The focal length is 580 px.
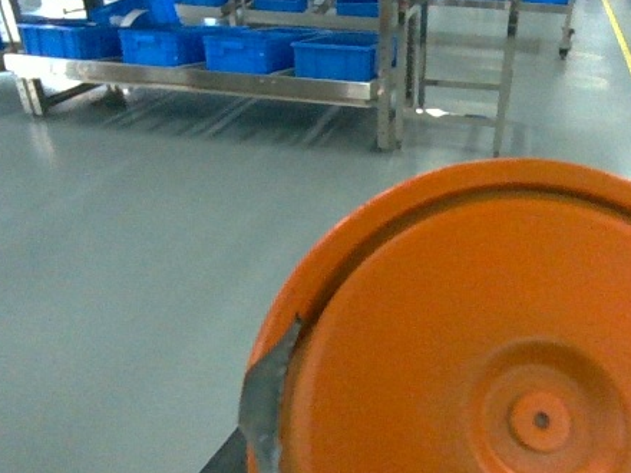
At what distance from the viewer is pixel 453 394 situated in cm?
7.8

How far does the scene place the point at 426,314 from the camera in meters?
0.078

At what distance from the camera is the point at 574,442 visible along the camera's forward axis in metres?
0.073

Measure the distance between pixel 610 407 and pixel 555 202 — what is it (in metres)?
0.029

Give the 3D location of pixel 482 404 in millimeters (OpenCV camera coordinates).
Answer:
(23, 23, 77)

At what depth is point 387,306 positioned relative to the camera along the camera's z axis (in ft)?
0.257

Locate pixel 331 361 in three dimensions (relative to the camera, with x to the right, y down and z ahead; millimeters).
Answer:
(2, 17, 79)

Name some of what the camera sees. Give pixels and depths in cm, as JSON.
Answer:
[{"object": "orange cap", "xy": [542, 379], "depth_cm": 7.6}]

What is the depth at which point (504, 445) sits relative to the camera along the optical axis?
7.5 centimetres

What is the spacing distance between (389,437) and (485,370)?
0.016m

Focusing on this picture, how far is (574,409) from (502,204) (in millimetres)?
29

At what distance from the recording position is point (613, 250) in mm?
70

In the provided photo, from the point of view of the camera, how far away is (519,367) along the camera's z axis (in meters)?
0.077

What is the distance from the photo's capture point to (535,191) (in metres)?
0.071

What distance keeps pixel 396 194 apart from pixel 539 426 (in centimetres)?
3.6
